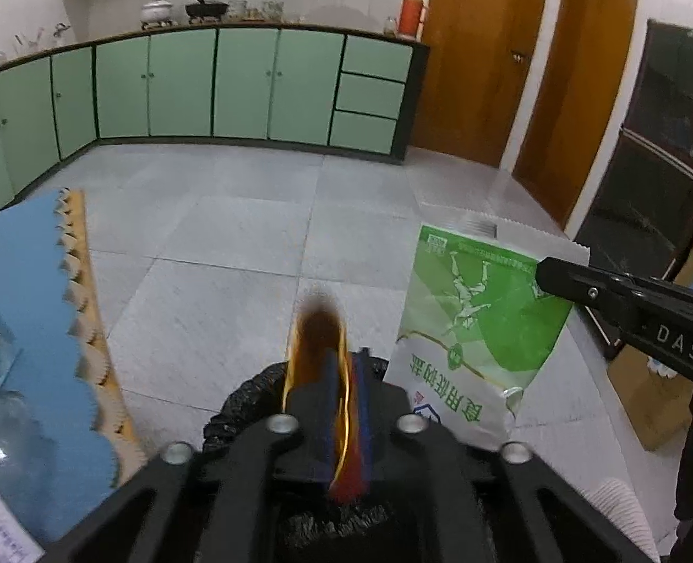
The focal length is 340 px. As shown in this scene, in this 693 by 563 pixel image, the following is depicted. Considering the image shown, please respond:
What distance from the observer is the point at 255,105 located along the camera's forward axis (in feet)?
5.480

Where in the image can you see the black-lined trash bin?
(344,539)

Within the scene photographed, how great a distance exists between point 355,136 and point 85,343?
73.62 inches

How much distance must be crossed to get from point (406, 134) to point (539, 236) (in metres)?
1.850

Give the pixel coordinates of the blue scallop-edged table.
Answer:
(14, 257)

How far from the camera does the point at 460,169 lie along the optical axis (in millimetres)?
2125

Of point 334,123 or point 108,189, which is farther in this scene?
point 334,123

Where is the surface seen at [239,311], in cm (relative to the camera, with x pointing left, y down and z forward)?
(28.2, 7.8, 85.8)

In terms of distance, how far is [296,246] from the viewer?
3.671 ft

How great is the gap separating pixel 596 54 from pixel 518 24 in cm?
67.3

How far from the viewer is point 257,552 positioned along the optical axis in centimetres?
4.3

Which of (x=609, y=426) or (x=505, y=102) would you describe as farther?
(x=505, y=102)

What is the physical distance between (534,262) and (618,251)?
3.911ft

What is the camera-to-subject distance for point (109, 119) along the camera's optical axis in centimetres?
162.9

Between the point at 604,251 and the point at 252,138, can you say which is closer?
the point at 604,251

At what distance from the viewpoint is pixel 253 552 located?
4.3cm

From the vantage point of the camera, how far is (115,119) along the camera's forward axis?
163.6cm

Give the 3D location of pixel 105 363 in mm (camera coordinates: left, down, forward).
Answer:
(135, 47, 151)

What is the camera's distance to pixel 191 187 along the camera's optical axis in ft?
4.432
